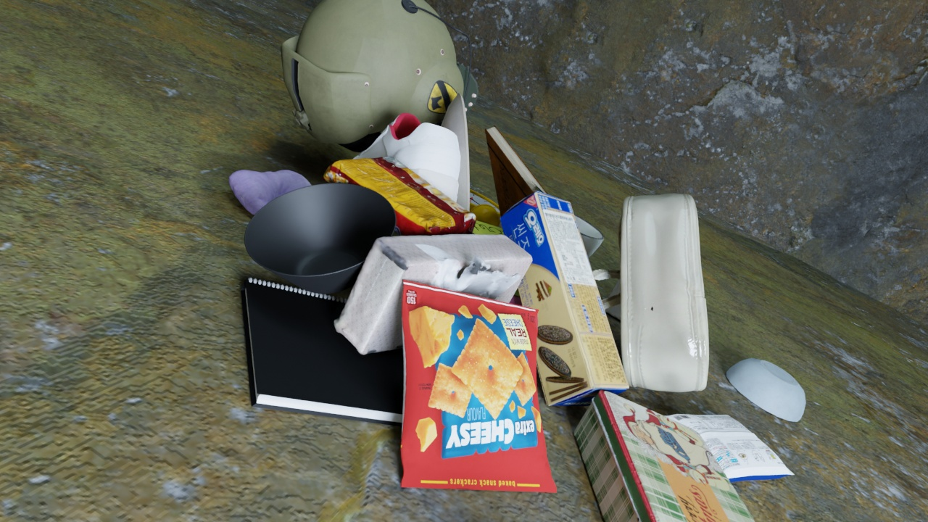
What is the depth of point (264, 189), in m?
0.714
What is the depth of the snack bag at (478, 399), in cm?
49.0
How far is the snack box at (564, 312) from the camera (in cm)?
64.8
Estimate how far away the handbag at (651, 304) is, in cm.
75.9
